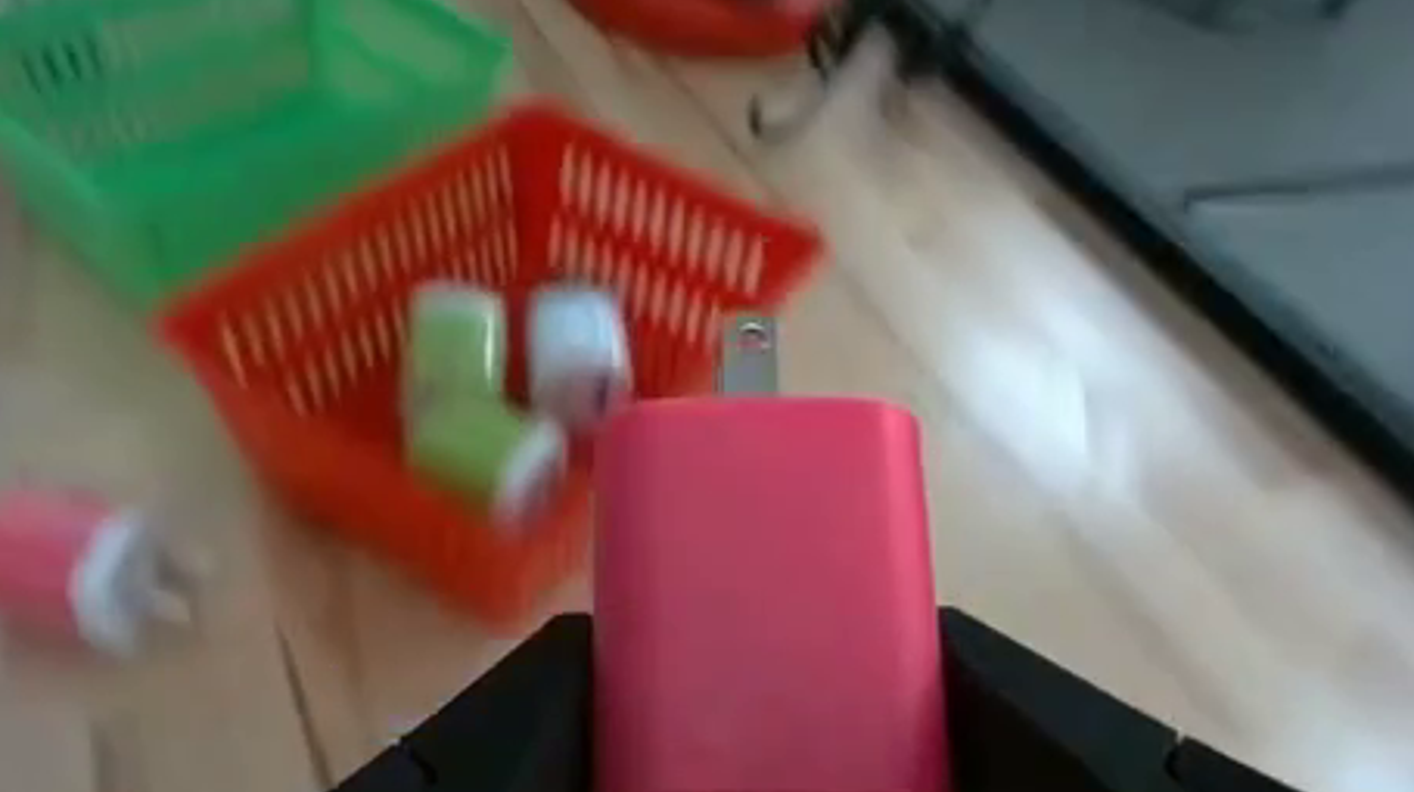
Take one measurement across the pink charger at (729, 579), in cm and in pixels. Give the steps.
Physical size ≈ 3.2 cm
Endpoints: (598, 579), (930, 579)
Size in pixels = 930 - 598 = 332 px
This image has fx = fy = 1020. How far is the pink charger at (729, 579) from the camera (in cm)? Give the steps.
Depth = focal length * physical size / size in pixels = 1020 * 3.2 / 332 = 9.8 cm
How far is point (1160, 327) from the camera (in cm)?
40.6
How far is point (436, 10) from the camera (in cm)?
35.7
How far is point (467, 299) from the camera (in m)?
0.29
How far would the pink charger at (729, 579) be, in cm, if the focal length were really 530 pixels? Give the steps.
Depth = focal length * physical size / size in pixels = 530 * 3.2 / 332 = 5.1 cm
